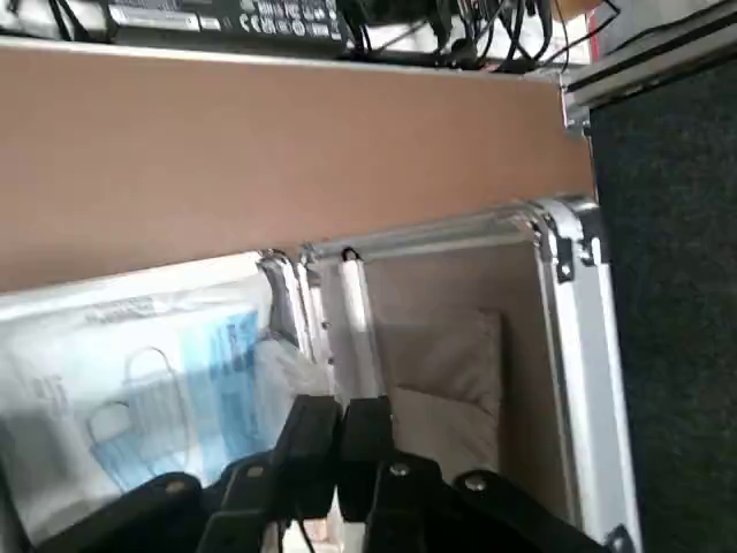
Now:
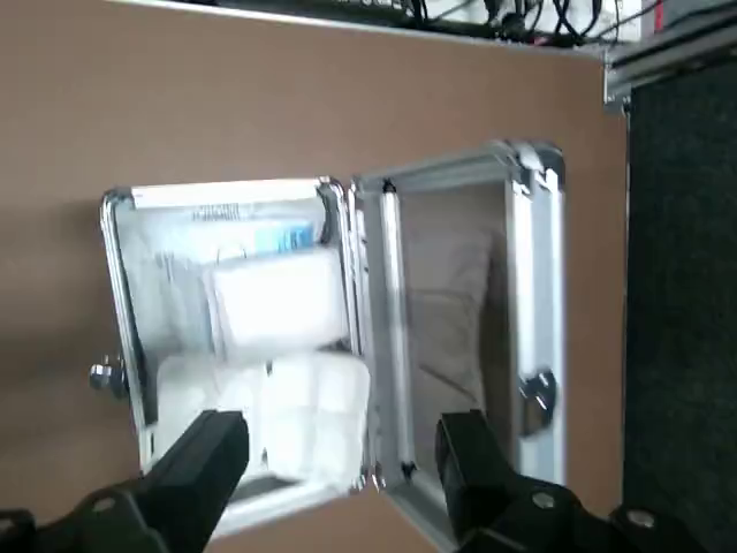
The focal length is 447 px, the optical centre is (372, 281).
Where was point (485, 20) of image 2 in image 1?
[433, 48]
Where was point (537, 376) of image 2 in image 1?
[610, 543]
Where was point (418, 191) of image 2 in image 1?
[389, 257]
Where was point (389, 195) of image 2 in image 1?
[351, 263]
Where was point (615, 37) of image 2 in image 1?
[566, 60]
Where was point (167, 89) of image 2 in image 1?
[54, 150]
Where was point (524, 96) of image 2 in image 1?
[484, 127]
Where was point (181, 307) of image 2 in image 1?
[79, 446]
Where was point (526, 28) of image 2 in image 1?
[478, 55]
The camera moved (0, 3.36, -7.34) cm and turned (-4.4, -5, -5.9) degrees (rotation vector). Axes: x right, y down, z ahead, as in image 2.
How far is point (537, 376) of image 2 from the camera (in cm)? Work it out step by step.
Match in image 1: (610, 543)
Lens distortion: small
Corrected for the turn = (610, 543) rotated by (4.4, 5, 5.9) degrees = (623, 535)
Disparity in y = 535 - 376 = 159 px
Pixels from centre = 535 - 281 = 254 px
Depth = (focal length × move down - pixels from centre × move ahead) / disparity = (447 × 3.36 - 254 × (-7.34)) / 159 = (1501.92 - (-1864.36)) / 159 = 3366.28 / 159 = 21.2 cm
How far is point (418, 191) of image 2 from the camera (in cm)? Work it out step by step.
Match in image 1: (389, 257)
Lens distortion: small
Corrected for the turn = (389, 257) rotated by (4.4, 5, 5.9) degrees = (433, 226)
Disparity in y = 226 - 191 = 35 px
Pixels from centre = 226 - 281 = -55 px
Depth = (focal length × move down - pixels from centre × move ahead) / disparity = (447 × 3.36 - (-55) × (-7.34)) / 35 = (1501.92 - 403.7) / 35 = 1098.22 / 35 = 31.4 cm
